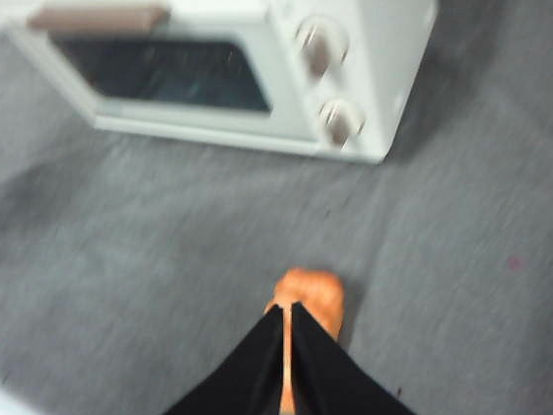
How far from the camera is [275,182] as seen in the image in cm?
44.7

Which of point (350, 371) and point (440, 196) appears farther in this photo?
point (440, 196)

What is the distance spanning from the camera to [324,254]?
0.386 m

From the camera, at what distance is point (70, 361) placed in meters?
0.400

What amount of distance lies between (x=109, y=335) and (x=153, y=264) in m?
0.073

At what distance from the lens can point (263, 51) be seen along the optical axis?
1.105 ft

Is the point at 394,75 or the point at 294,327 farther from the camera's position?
the point at 394,75

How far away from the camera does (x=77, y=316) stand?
1.392 ft

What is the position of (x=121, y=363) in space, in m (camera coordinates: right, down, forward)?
(-0.133, 0.134, 0.385)

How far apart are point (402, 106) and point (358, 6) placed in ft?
0.497

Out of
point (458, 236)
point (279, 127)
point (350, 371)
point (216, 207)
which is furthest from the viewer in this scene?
point (216, 207)

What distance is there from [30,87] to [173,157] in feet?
1.092

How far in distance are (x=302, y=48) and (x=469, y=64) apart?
234 millimetres

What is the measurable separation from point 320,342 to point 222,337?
0.953ft

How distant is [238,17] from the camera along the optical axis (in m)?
0.317

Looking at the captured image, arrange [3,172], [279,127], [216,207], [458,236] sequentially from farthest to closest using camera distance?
[3,172], [216,207], [279,127], [458,236]

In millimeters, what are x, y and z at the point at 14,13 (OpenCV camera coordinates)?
(-240, -178, 413)

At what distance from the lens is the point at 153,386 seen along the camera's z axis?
0.365 m

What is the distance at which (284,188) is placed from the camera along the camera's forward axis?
1.439 feet

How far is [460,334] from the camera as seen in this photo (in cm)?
31.9

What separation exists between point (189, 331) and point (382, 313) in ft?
0.537

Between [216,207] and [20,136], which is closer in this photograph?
[216,207]

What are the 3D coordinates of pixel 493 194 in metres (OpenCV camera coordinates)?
(0.182, -0.011, 0.371)
